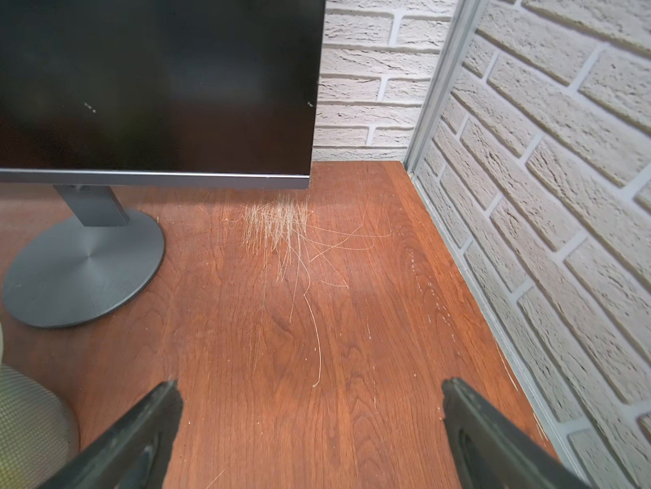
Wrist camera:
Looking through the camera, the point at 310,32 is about eighteen centimetres away.
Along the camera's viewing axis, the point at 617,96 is twenty-nine centimetres out.
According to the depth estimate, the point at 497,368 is thirty-six centimetres from the camera.
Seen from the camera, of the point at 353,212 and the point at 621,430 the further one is the point at 353,212.
